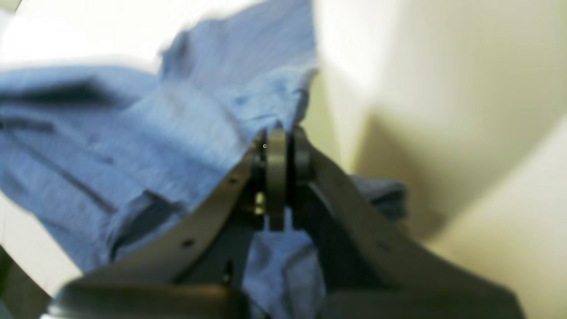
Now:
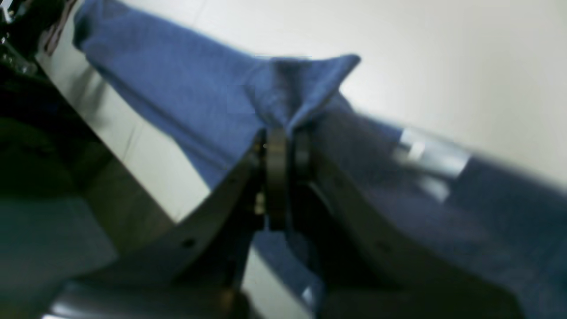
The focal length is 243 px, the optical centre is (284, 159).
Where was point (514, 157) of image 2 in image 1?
hidden
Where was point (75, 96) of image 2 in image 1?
out of view
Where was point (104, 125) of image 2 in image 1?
out of view
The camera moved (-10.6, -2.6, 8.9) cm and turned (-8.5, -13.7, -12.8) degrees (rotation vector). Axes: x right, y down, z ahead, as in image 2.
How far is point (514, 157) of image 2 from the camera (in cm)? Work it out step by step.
Same point in image 1: hidden, so can't triangulate
Estimated depth ~ 13.8 cm
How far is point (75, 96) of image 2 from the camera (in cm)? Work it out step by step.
Same point in image 1: out of view, so can't triangulate
Estimated depth ~ 39.9 cm
